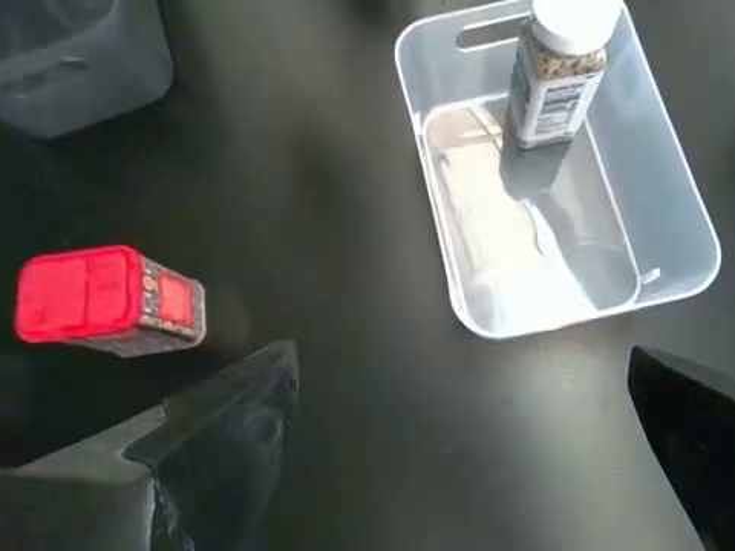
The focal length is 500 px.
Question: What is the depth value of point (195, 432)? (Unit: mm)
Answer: Approx. 70 mm.

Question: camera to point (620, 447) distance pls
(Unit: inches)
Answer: Approx. 11.2 in.

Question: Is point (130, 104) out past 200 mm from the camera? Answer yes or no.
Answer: Yes.

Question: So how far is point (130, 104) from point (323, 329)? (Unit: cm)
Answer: Approx. 23.3 cm.

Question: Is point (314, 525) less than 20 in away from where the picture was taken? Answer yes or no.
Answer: Yes.

